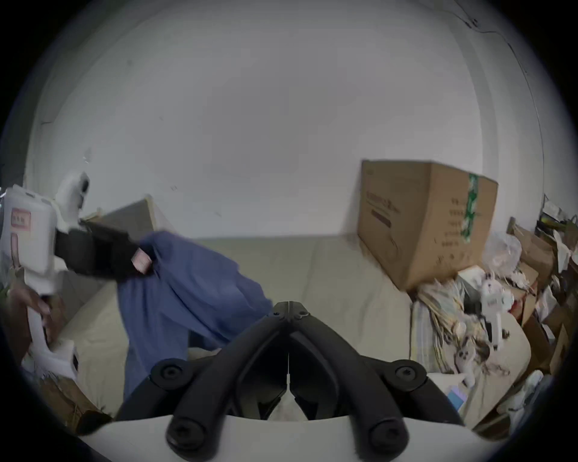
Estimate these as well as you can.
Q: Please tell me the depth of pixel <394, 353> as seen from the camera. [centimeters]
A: ~32.5 centimetres
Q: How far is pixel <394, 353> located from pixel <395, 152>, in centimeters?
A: ~108.7 centimetres
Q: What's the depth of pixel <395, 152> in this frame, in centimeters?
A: ~89.2 centimetres
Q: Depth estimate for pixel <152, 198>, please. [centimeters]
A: ~103.5 centimetres
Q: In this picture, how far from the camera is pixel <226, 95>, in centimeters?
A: ~79.0 centimetres
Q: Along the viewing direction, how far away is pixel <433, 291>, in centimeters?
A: ~42.1 centimetres
